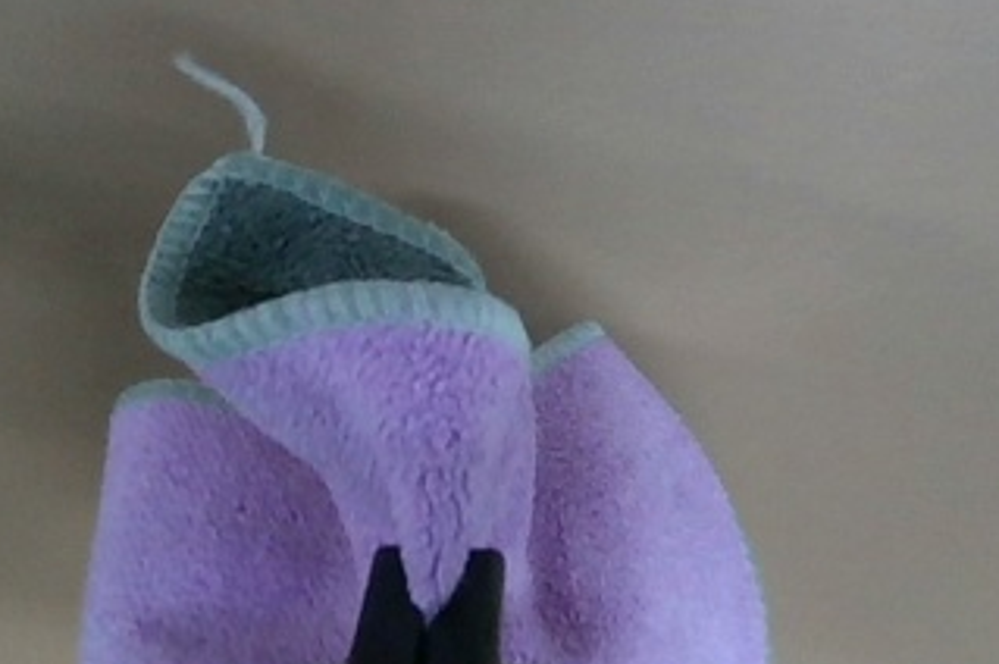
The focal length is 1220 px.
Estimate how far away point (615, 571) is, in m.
0.173
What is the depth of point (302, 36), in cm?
31.4
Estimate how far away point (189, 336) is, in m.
0.171
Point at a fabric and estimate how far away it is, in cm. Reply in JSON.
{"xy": [371, 402], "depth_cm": 15.7}
